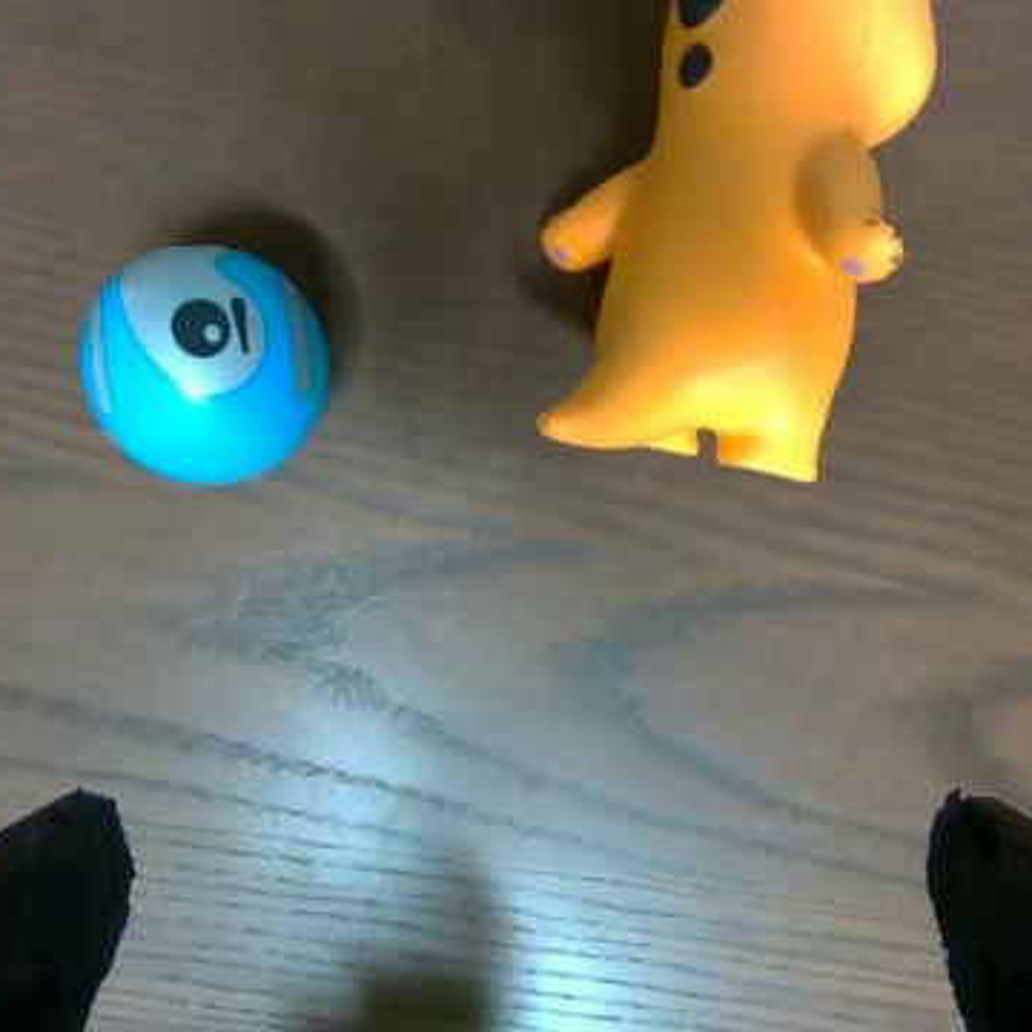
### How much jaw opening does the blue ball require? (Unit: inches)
The blue ball has a width of 2.2 inches.

